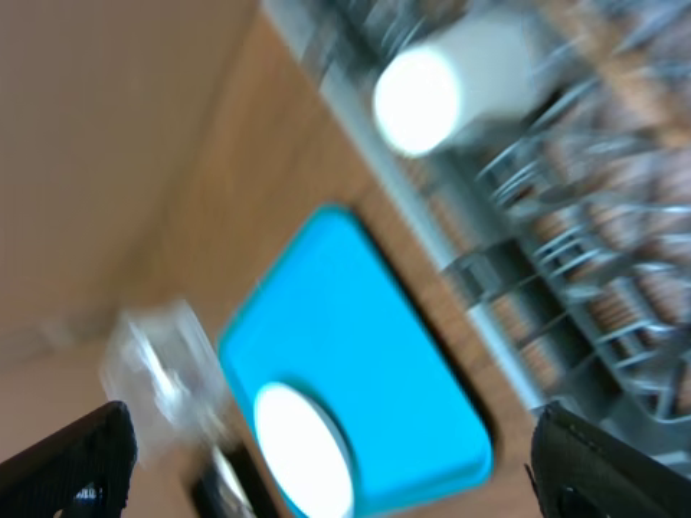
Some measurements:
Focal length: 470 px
Along the hand's own axes, what displacement gets it to the cup located at column 422, row 92? Measure in millimeters. Just the number. Count right and up and forward as positive.
Answer: 51, 46, 213
